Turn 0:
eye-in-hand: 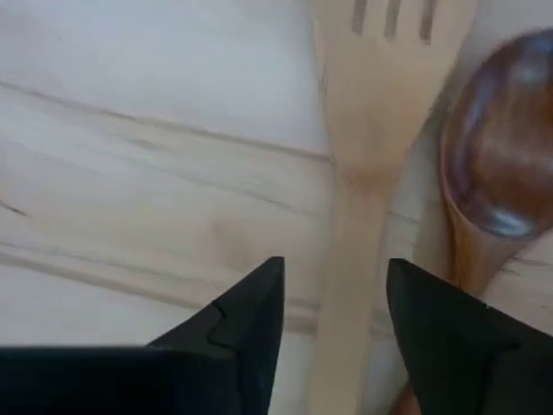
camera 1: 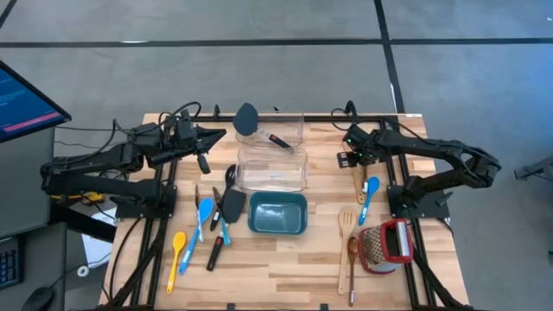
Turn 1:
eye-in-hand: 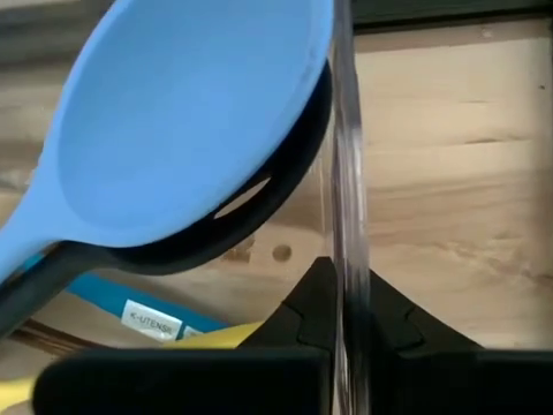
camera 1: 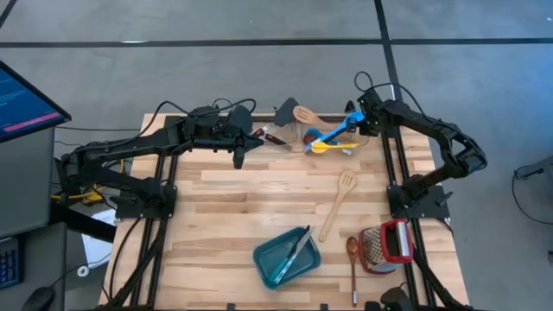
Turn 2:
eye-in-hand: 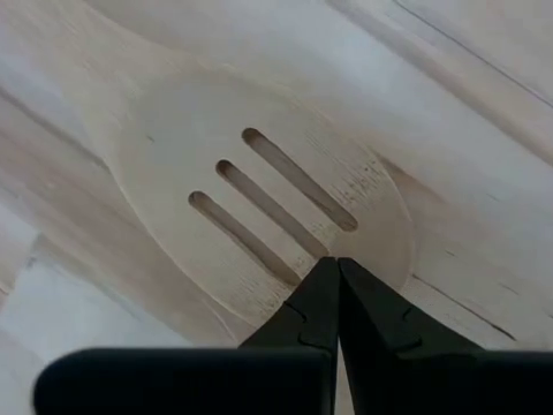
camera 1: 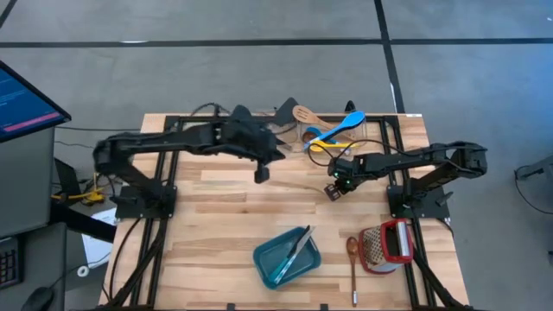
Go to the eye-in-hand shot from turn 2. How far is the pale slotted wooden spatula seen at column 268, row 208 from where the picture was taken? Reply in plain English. Maybe 113 millimeters.
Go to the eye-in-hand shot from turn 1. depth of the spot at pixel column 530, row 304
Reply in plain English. Its depth is about 159 millimeters.
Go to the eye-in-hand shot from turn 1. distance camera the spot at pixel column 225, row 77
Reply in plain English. The depth is 83 millimeters.
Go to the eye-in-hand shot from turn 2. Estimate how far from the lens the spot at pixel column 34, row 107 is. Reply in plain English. That's 123 millimeters.
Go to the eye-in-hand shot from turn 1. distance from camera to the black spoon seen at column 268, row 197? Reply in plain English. Close to 91 millimeters.
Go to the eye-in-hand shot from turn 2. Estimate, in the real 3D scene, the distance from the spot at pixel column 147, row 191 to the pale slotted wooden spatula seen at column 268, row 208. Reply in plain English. Looks like 39 millimeters.
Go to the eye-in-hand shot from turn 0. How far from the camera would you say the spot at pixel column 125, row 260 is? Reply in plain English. Roughly 162 millimeters.
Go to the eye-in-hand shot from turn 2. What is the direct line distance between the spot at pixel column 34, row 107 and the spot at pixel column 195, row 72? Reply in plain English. That's roughly 55 millimeters.
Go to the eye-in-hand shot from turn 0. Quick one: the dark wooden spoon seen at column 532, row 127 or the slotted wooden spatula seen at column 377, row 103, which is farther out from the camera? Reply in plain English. The slotted wooden spatula is the more distant one.
